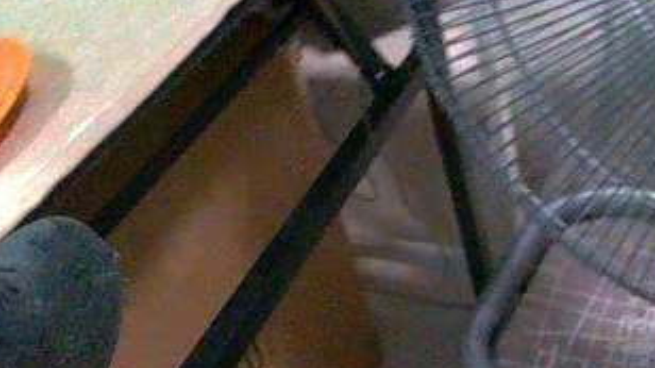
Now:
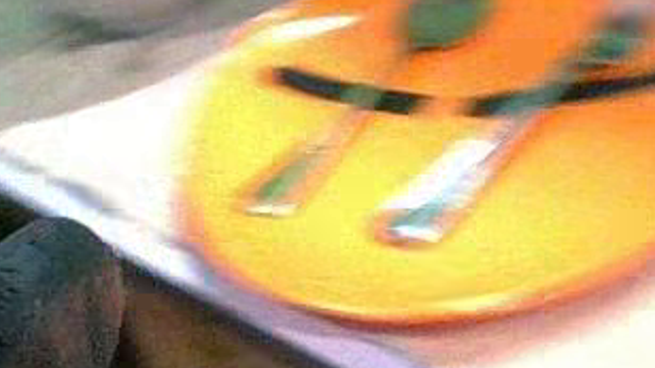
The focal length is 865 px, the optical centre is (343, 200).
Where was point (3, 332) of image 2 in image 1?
on the gripper
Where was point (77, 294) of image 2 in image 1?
on the gripper
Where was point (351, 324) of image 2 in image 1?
out of view
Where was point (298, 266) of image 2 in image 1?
out of view
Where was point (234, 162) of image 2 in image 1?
out of view
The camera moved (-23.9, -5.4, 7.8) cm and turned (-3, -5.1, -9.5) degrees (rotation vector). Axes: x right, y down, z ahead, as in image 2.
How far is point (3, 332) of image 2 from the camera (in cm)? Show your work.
Same point in image 1: it moves with the camera, so can't triangulate
Estimated depth ≈ 7.4 cm
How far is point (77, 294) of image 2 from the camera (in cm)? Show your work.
Same point in image 1: it moves with the camera, so can't triangulate
Estimated depth ≈ 8.8 cm
